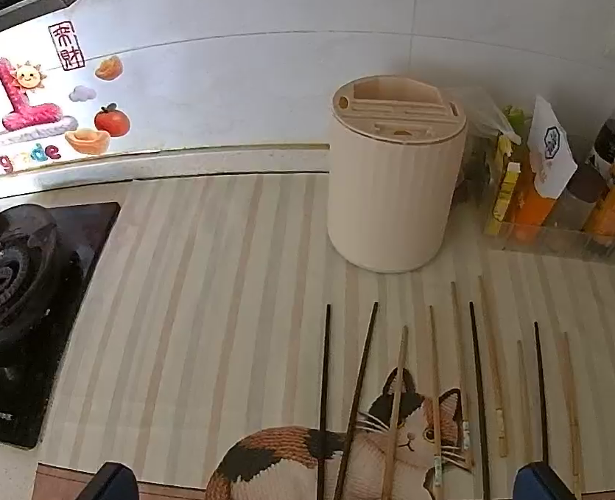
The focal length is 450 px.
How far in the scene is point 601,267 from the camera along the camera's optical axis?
20.72 inches

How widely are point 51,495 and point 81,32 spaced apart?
54.1 centimetres

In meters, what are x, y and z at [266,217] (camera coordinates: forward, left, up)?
(0.601, 0.055, 0.044)

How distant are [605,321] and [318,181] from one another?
429 mm

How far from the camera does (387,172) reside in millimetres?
419

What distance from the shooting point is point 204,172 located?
0.659m

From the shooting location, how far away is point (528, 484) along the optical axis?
9.3 centimetres

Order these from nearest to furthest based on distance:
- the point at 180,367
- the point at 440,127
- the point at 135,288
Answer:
1. the point at 440,127
2. the point at 180,367
3. the point at 135,288

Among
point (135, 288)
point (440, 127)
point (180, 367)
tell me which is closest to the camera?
point (440, 127)

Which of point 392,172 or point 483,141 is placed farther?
point 483,141

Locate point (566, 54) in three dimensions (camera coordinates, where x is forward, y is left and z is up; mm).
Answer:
(463, -312, 260)

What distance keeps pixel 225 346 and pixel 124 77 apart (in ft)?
1.238

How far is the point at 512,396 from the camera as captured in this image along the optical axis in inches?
16.70

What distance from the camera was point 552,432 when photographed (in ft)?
1.292

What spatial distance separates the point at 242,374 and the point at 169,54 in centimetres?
39.8

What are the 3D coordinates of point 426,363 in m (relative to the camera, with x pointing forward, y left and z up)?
(0.455, -0.126, -0.118)

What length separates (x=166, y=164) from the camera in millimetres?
649

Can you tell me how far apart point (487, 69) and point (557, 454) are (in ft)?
1.489

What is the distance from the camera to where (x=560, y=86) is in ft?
1.640

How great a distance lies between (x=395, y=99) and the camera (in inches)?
18.48

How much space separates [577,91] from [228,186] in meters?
0.501

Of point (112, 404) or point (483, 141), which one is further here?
point (483, 141)

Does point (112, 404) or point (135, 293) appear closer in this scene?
point (112, 404)
